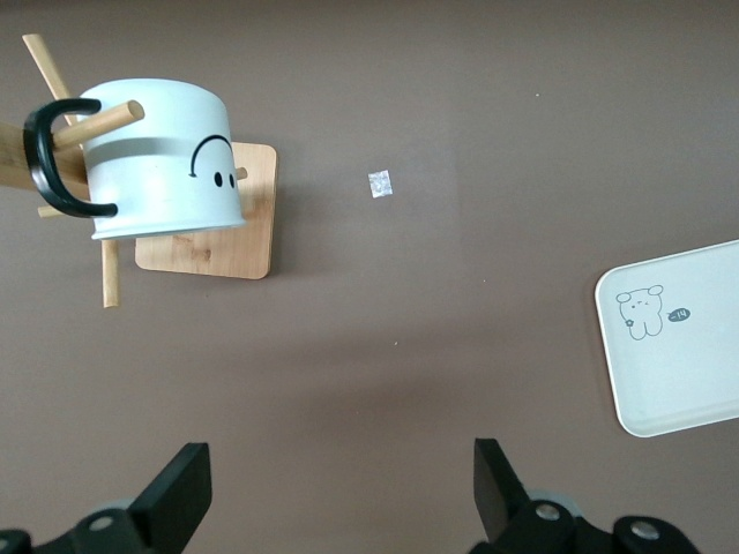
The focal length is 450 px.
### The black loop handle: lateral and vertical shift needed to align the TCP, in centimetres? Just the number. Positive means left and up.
[15.6, 13.2]

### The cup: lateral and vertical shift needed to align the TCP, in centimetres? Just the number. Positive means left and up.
[11.4, 11.7]

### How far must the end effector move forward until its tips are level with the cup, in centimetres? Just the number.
10.4

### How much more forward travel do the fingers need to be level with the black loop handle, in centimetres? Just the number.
6.7

